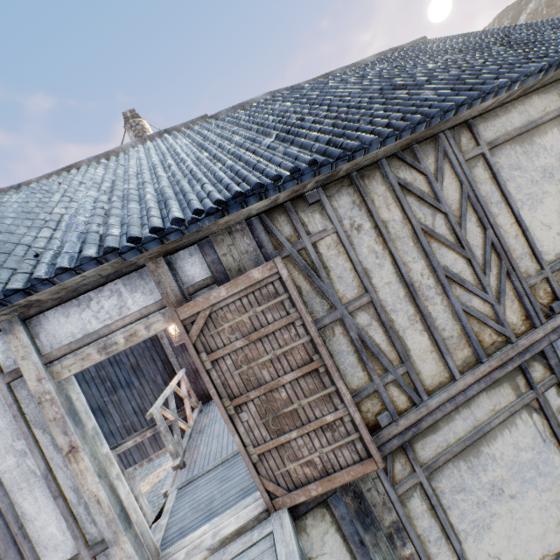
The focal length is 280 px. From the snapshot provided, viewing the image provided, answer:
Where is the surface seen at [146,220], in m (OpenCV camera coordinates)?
(-1.20, -0.54, 2.52)

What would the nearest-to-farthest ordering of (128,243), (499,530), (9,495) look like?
(128,243) → (9,495) → (499,530)

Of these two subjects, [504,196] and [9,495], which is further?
[504,196]

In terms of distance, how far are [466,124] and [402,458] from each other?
414 cm

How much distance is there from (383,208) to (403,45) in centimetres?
635

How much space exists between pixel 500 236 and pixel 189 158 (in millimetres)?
4188

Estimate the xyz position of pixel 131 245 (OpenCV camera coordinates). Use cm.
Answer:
(-119, -28, 225)

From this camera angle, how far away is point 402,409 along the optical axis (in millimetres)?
3146

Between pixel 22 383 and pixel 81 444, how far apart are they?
0.79m

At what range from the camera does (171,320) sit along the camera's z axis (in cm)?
283

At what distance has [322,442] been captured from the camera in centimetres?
266

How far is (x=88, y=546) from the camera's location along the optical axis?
2.56 m

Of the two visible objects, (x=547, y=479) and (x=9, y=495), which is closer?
(x=9, y=495)

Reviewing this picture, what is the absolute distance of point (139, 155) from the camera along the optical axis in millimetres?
4742

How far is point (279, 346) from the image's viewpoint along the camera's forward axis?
266cm

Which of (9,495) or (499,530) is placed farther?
(499,530)

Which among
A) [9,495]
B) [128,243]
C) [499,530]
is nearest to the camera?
[128,243]

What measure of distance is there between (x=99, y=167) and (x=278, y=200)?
13.0 feet

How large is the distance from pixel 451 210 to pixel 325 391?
269 cm

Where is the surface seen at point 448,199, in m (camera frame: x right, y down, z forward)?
(2.09, -0.99, 3.47)

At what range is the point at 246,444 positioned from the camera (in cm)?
272

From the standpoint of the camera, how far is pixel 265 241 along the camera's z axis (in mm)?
3035

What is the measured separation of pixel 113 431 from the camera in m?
7.75
